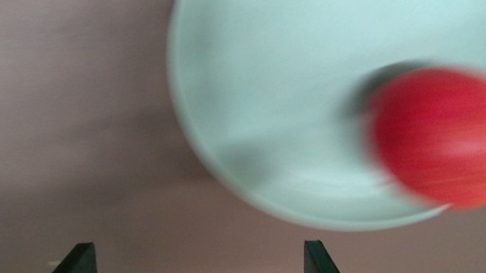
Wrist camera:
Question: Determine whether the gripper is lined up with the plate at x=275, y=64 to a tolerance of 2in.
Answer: No.

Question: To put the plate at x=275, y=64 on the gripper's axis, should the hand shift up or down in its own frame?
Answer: It's up.

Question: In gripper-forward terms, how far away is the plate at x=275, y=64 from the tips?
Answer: The plate at x=275, y=64: 70mm.

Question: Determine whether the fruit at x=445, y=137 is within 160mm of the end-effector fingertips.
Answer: Yes.

